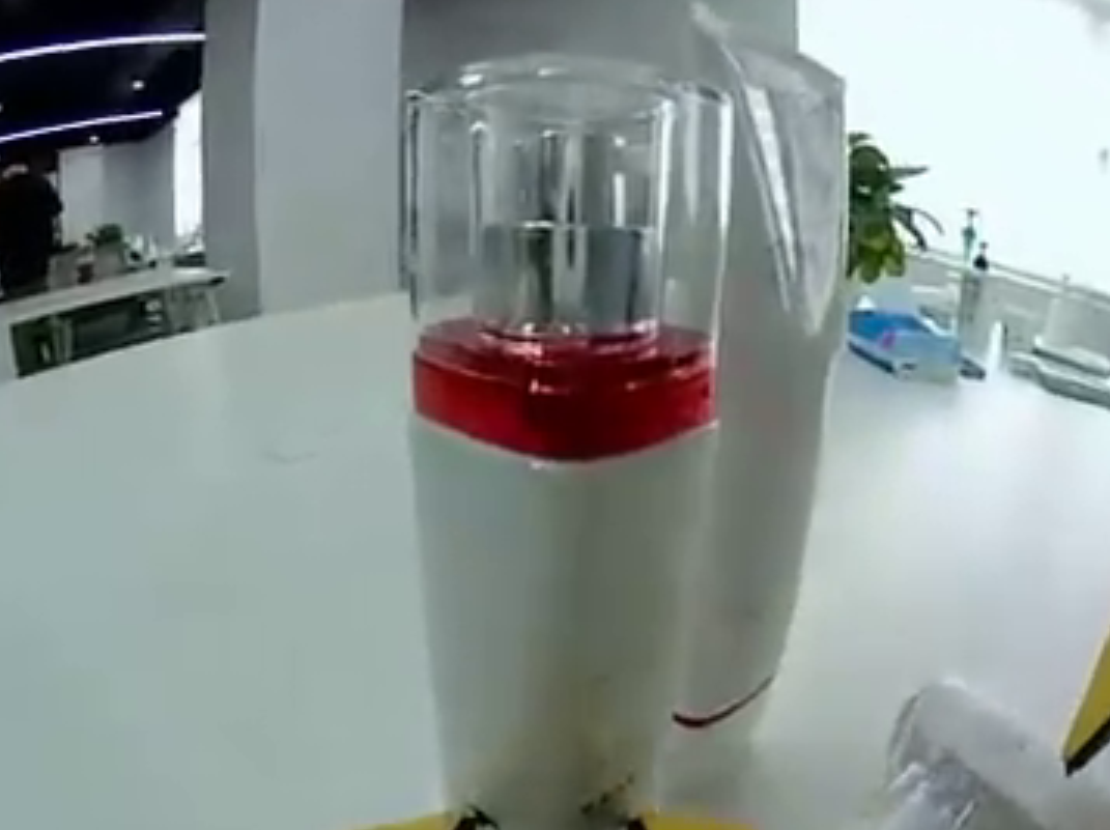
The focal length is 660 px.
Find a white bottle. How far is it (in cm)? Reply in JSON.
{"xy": [561, 178], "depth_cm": 7.0}
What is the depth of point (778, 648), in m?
0.16
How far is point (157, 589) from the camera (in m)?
0.26
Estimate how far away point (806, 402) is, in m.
0.13
